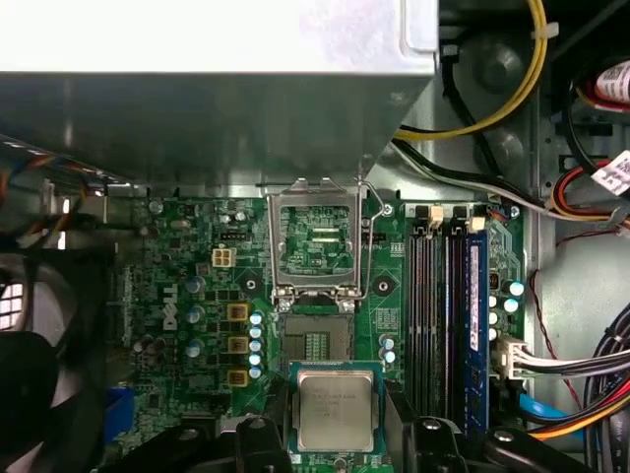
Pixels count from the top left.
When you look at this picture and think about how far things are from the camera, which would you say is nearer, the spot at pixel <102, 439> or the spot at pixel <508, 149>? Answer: the spot at pixel <102, 439>
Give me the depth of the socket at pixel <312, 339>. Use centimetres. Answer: ~22.0 centimetres
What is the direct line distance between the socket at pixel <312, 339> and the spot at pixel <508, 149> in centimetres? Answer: ~16.4 centimetres
